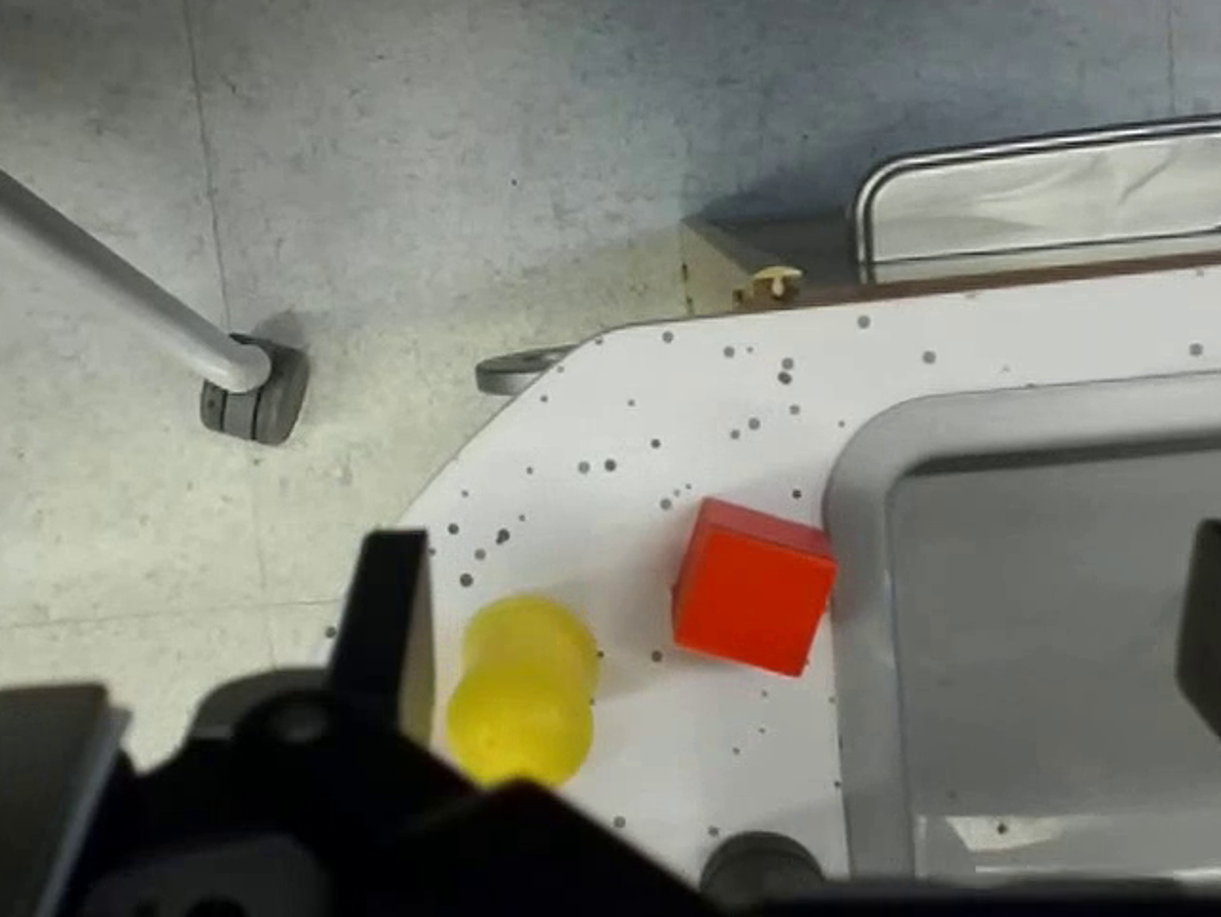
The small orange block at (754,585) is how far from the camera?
about 31 cm

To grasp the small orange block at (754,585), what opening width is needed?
about 3 cm

